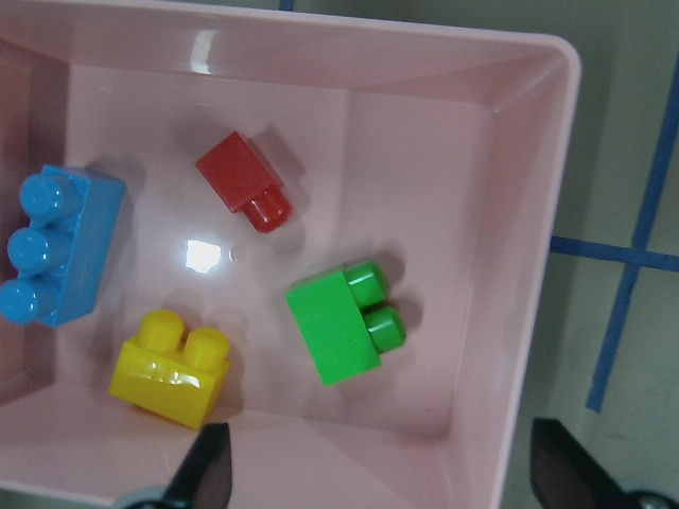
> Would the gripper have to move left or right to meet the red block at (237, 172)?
left
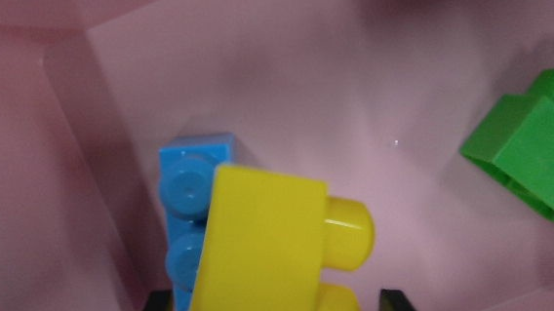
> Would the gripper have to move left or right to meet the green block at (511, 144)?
right
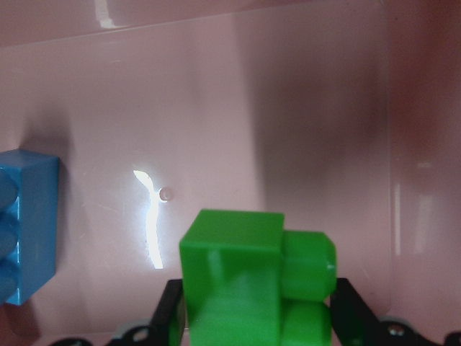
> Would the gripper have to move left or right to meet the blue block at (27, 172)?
left
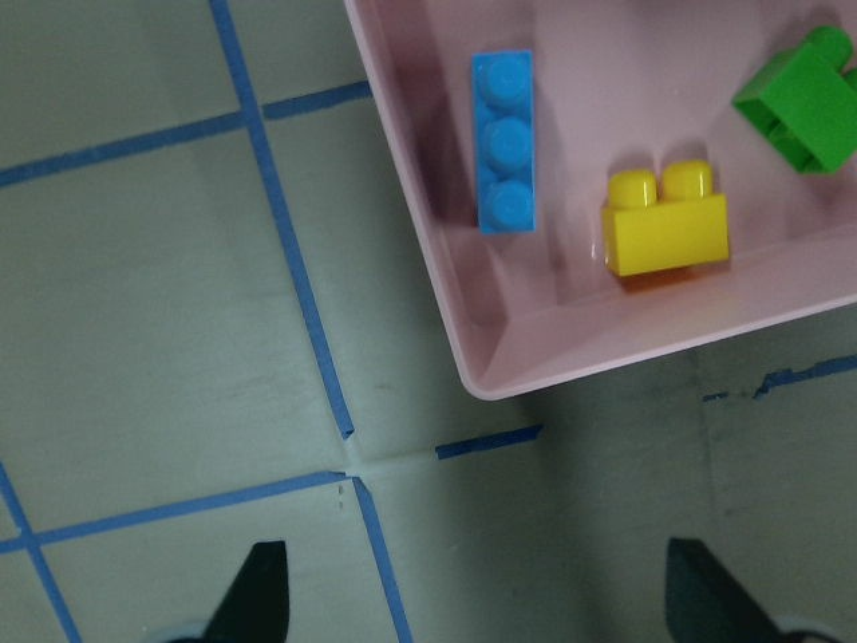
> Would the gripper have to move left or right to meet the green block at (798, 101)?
right
